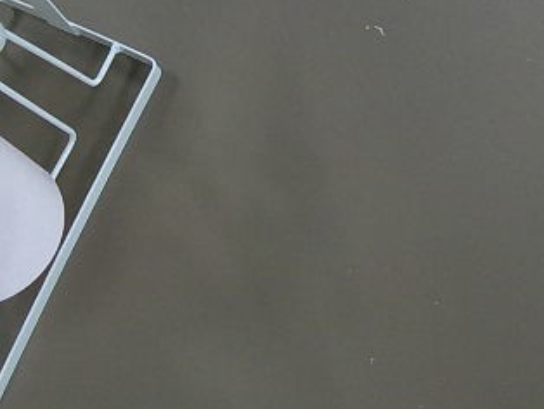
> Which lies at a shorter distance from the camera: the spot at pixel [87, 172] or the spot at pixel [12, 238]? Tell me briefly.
Looks like the spot at pixel [12, 238].
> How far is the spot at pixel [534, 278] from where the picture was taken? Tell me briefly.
About 42.9 centimetres.
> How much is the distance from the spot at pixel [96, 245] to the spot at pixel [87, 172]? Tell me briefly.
About 4.1 centimetres apart.
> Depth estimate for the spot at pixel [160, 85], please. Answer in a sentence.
That's 46.1 centimetres.
